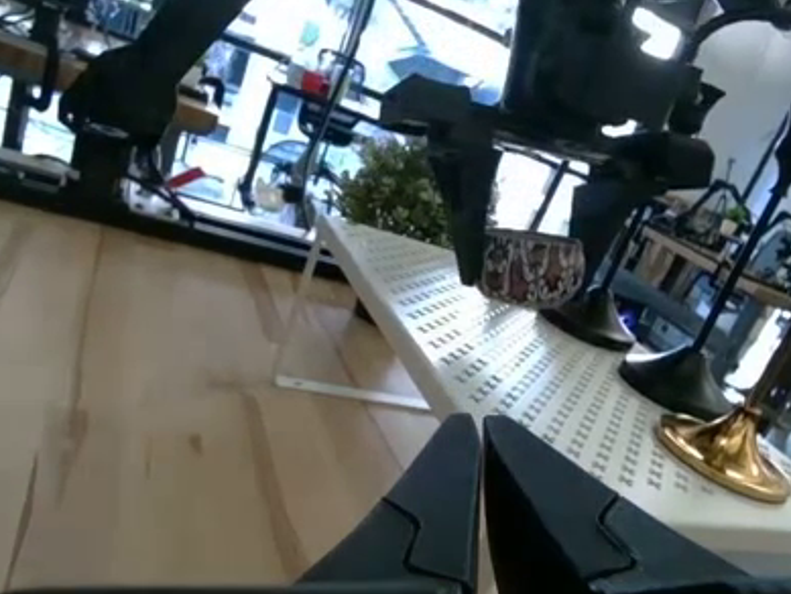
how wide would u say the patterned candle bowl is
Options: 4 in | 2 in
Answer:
2 in
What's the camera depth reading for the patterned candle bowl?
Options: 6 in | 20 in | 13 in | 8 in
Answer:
13 in
